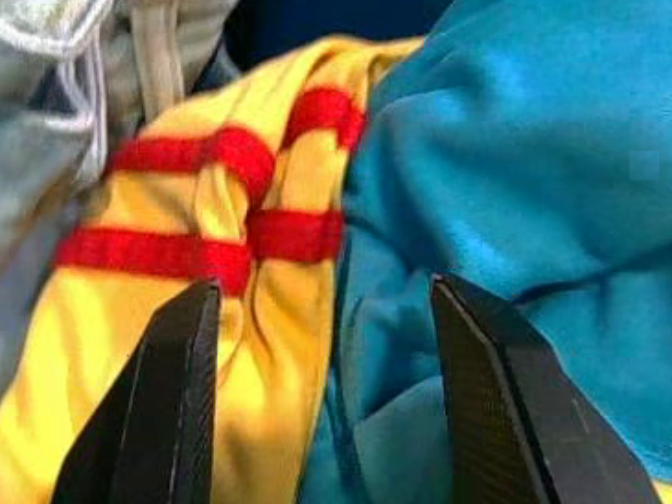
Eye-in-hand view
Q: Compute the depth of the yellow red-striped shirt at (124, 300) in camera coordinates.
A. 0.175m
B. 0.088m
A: A
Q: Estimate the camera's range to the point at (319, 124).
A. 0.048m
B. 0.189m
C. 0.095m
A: B
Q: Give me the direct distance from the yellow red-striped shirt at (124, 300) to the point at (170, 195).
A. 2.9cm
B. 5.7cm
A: A
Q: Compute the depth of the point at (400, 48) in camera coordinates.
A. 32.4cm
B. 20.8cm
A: B
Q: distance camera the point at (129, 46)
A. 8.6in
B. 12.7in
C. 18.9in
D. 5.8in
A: A
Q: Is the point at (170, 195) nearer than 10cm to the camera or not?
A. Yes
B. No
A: B
